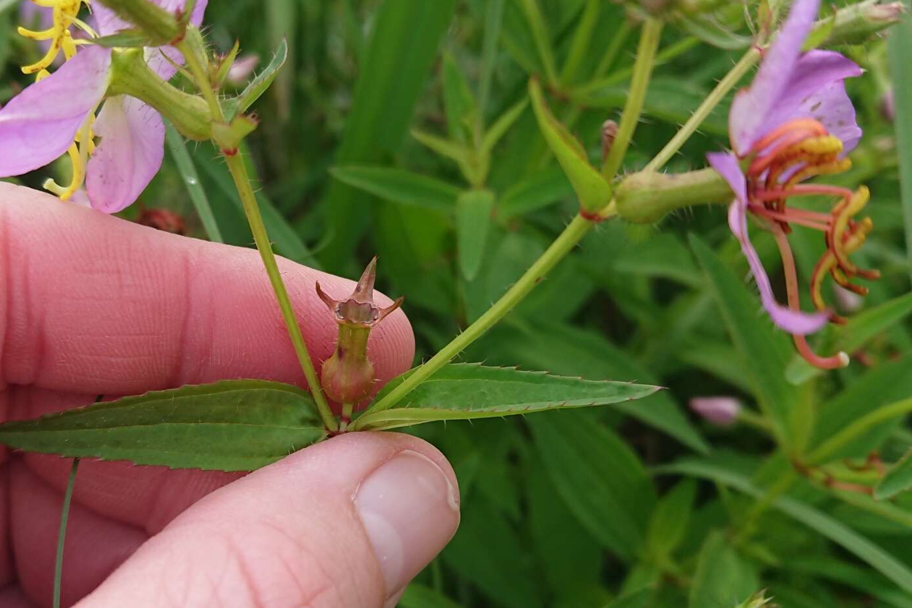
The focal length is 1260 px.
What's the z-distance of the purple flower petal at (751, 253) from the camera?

118 mm, roughly.

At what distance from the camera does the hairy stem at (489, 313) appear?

The camera is 133 mm from the hairy stem at (489, 313).

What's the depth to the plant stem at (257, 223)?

130 mm or so.

